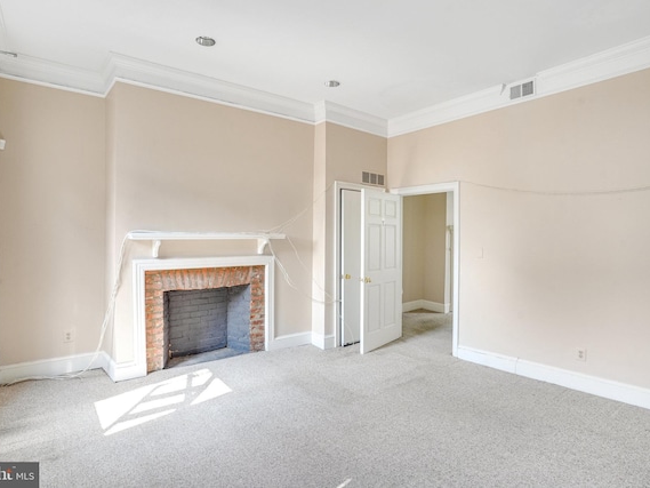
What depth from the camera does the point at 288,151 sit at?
4.62 metres

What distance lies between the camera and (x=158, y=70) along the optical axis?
3648 millimetres

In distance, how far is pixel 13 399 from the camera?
10.1ft

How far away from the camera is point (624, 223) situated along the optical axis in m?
3.20

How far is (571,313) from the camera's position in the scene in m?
3.49

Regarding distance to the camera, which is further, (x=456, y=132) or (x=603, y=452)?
(x=456, y=132)

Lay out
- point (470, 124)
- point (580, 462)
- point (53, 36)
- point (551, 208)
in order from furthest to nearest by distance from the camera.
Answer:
point (470, 124)
point (551, 208)
point (53, 36)
point (580, 462)

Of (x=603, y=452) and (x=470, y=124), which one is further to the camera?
(x=470, y=124)

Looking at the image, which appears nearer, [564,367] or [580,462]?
[580,462]

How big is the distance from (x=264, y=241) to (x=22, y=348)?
8.31 ft

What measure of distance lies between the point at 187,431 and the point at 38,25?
336 centimetres

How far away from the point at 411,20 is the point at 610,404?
3.57m

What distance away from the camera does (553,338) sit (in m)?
3.61

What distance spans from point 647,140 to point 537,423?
2512 millimetres

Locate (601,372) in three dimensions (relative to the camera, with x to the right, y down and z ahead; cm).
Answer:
(249, 115, 331)

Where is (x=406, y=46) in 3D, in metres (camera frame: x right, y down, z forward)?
(0.71, -1.72, 3.21)

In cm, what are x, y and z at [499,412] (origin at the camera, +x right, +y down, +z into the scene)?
(142, 137, 299)

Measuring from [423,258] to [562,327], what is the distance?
3.86 meters

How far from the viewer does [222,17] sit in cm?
281

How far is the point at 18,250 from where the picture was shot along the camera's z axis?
136 inches

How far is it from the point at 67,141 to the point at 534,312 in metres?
5.00

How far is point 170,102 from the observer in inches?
149

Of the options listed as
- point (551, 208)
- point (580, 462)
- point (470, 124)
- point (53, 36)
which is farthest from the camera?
point (470, 124)
